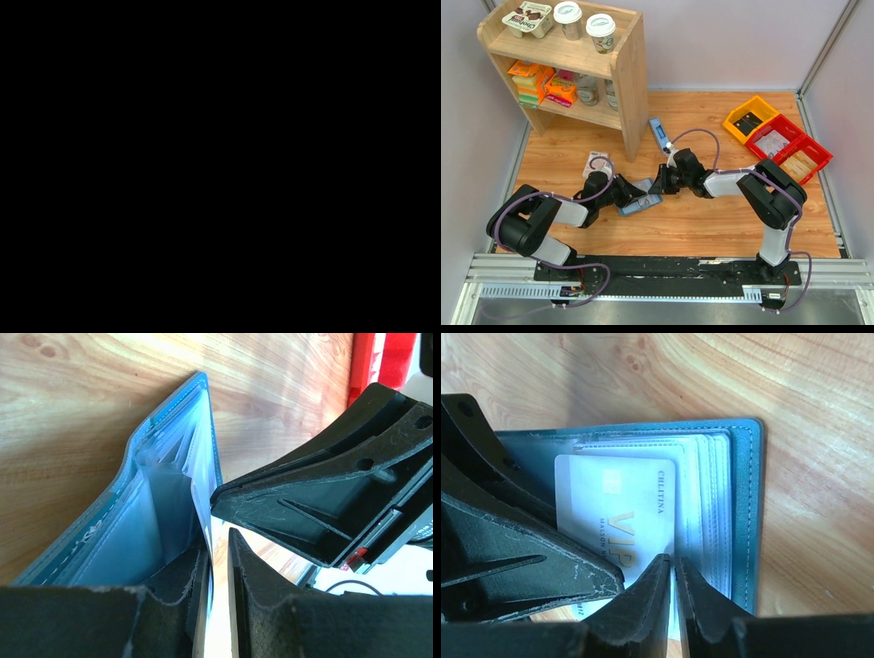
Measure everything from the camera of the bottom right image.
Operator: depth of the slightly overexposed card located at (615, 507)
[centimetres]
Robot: The camera is separated from the slightly overexposed card located at (615, 507) by 14.6 centimetres.
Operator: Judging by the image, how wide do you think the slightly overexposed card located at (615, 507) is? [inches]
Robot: Width-wise, the slightly overexposed card located at (615, 507) comes in at 2.1 inches.
